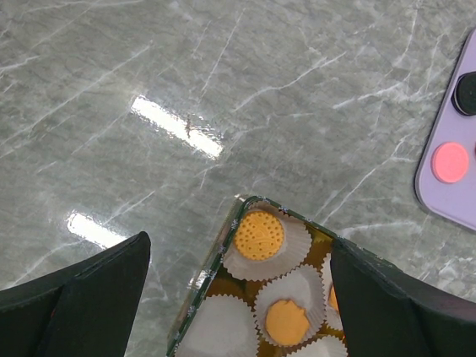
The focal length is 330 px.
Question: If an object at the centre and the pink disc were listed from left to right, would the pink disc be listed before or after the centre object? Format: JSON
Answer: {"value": "after"}

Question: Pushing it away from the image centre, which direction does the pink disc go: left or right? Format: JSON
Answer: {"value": "right"}

